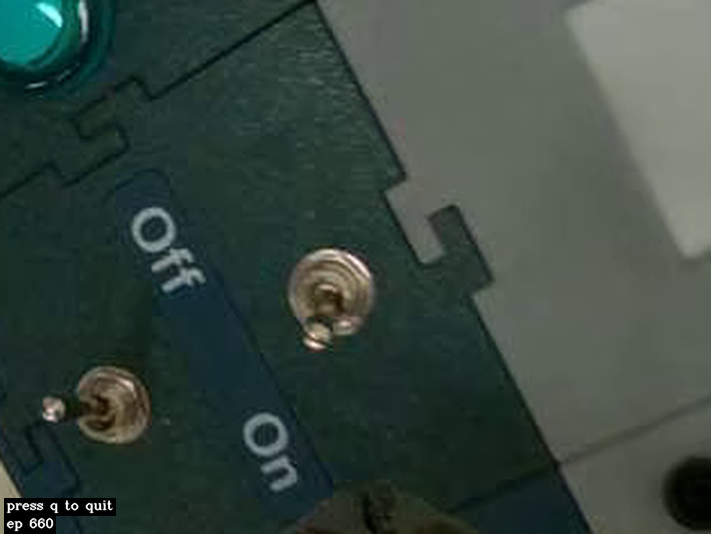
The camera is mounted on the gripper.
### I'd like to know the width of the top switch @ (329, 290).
To fit around the top switch @ (329, 290), the fingers should spread 1.7 cm.

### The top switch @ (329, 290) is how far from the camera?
From the viewpoint of this photo, the top switch @ (329, 290) is 18.8 cm away.

